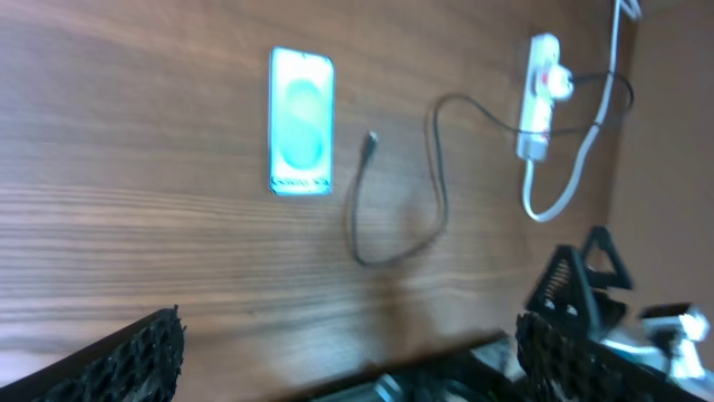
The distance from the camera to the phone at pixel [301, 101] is 38.2 centimetres.
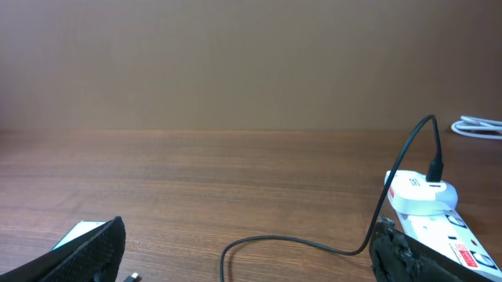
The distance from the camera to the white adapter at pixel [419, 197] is 30.0 centimetres.
